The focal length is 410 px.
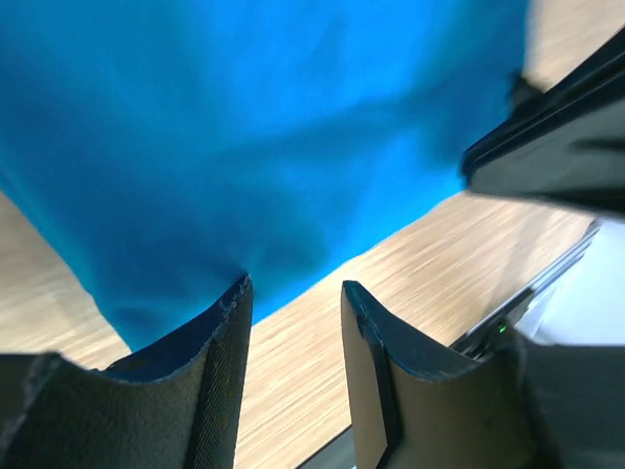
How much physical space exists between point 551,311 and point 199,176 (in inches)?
33.80

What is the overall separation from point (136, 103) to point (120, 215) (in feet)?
0.116

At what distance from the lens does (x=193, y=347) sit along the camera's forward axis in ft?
0.272

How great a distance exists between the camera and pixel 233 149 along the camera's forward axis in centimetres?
14.4

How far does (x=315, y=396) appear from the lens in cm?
32.5

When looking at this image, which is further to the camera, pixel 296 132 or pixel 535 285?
pixel 535 285

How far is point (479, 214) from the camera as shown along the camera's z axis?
337 millimetres

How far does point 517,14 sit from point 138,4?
0.193 m

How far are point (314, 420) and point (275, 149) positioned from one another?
27.4 cm

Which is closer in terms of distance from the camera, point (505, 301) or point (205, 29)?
point (205, 29)

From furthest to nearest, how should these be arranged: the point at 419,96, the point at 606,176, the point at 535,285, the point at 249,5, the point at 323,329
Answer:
the point at 535,285
the point at 323,329
the point at 419,96
the point at 606,176
the point at 249,5

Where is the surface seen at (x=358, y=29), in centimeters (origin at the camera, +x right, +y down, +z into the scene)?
(1.7, -7.7, 15.5)

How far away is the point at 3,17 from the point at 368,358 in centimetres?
10.9

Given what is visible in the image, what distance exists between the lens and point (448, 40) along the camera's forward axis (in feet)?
0.619

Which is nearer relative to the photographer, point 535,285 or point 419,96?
point 419,96

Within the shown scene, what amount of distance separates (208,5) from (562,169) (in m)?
0.129

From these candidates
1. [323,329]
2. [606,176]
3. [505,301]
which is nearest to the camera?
[606,176]

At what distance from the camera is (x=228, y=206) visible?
0.504 ft

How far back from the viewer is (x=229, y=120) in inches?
5.37

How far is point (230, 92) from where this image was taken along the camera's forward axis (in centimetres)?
13.1

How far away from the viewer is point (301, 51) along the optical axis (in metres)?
0.143

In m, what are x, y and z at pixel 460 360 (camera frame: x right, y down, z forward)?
(0.027, 0.023, 0.075)

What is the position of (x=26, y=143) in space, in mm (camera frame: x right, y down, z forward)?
(-72, -23, 102)
